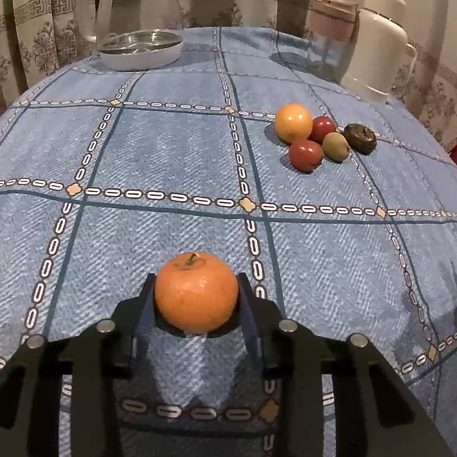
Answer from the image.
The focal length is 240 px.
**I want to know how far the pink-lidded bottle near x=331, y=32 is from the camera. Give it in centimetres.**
About 28.3 centimetres

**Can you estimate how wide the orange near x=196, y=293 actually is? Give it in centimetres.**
About 3.7 centimetres

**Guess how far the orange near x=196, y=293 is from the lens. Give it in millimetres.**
About 95 millimetres

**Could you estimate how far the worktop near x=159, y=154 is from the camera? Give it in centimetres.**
About 19.4 centimetres

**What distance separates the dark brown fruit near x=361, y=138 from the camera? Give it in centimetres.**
About 21.2 centimetres

